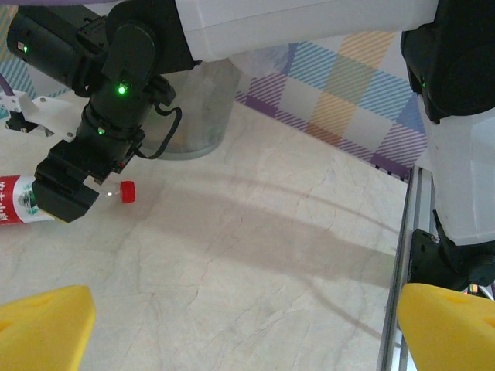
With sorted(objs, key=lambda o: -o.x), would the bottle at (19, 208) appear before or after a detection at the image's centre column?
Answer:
after
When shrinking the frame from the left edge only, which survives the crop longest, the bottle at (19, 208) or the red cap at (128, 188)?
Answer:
the red cap
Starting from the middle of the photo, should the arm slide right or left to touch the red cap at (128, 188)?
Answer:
left
